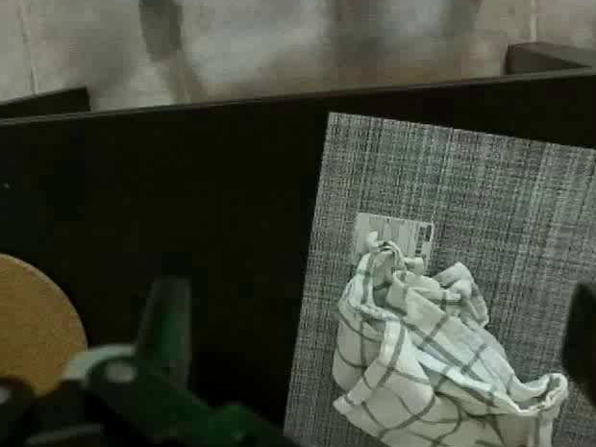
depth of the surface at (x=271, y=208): 22.6 in
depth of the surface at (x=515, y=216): 21.6 in
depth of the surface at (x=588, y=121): 20.6 in
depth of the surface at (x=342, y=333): 21.7 in
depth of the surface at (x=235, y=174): 22.4 in
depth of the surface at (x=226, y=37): 51.5 in
